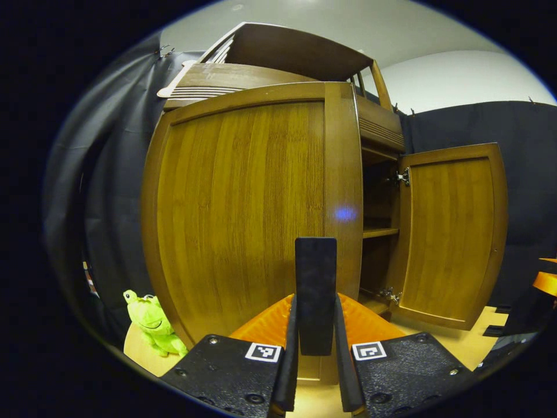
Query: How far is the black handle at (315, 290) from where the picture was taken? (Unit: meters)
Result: 0.120 meters
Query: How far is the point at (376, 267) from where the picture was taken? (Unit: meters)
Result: 0.469 meters
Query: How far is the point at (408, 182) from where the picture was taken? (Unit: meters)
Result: 0.363 meters
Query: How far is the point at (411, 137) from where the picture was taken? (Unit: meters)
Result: 1.016 meters
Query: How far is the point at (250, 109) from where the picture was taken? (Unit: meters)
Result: 0.164 meters
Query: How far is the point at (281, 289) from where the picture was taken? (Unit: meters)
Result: 0.155 meters
